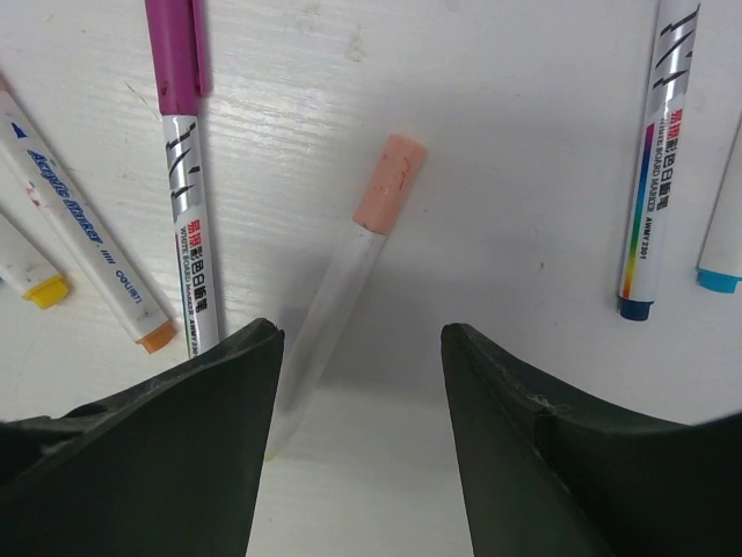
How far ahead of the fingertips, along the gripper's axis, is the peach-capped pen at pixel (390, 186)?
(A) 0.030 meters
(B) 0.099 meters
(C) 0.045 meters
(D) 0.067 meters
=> (A)
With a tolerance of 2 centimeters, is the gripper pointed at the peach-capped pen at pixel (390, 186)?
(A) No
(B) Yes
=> (A)
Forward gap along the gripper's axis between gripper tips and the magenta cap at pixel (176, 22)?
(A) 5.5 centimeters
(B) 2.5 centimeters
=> (A)
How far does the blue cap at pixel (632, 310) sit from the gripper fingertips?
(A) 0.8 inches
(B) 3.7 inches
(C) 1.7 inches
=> (B)
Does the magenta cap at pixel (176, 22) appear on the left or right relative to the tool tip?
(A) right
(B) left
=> (B)
